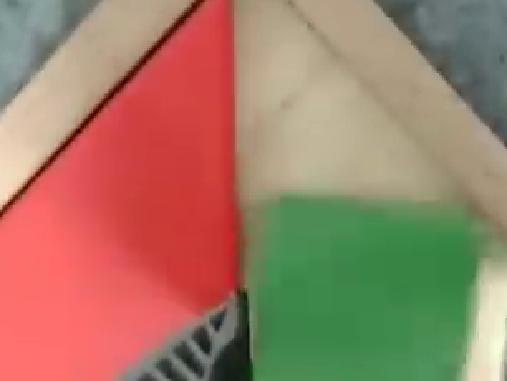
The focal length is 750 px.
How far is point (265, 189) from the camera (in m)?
0.12
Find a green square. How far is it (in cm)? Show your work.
Pixel: (360, 289)
Edges: (251, 298), (471, 313)
Span in the image = sqrt((471 - 251)^2 + (313 - 298)^2) = 221 px
Physical span ≈ 3.6 cm
Distance from the camera = focal length * physical span / span in the image = 750 * 3.6 / 221 = 12.2 cm
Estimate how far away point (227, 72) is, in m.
0.11
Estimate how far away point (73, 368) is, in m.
0.14
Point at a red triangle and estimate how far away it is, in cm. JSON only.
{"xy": [118, 247], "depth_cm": 12.6}
